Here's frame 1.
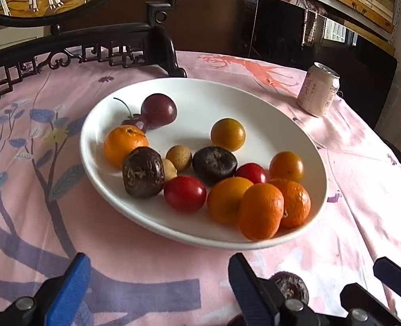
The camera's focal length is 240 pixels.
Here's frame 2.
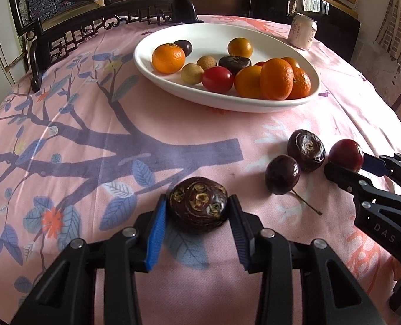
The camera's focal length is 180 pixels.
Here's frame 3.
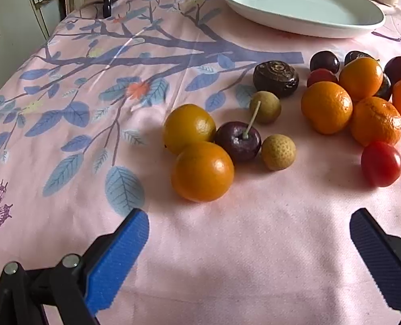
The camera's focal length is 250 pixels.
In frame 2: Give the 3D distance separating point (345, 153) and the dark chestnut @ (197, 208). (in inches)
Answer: 5.6 in
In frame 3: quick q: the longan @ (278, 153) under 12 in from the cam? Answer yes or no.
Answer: yes
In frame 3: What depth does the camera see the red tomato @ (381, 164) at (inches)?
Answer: 5.0 in
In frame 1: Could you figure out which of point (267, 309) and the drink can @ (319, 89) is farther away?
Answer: the drink can @ (319, 89)
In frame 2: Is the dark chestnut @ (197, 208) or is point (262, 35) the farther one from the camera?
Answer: point (262, 35)
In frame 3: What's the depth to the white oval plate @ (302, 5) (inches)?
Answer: 12.2 in
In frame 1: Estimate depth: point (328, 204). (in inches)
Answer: 9.9 in
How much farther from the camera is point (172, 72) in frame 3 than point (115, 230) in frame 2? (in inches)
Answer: 5.0 in
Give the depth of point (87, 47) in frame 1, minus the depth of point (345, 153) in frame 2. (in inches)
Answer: 8.0 in
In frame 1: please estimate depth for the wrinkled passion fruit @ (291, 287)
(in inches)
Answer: 6.0 in
